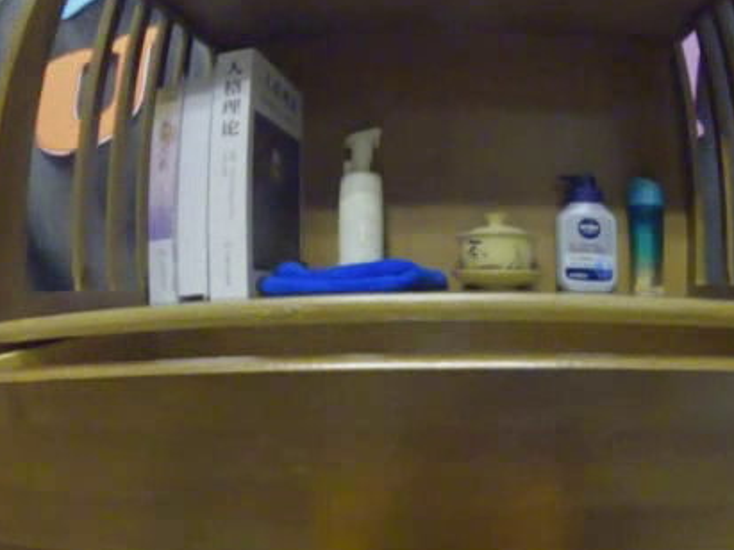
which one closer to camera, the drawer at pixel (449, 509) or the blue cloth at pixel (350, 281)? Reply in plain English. The drawer is closer to the camera.
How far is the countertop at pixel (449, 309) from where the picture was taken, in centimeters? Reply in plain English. The countertop at pixel (449, 309) sits about 25.3 cm away.
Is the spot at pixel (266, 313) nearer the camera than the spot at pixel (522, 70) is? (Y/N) Y
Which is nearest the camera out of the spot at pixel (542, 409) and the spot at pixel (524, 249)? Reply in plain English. I'd say the spot at pixel (542, 409).
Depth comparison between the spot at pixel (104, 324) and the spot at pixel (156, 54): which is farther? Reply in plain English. The spot at pixel (156, 54) sits farther back.
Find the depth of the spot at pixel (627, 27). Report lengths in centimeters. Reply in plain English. It's about 55.8 cm away.
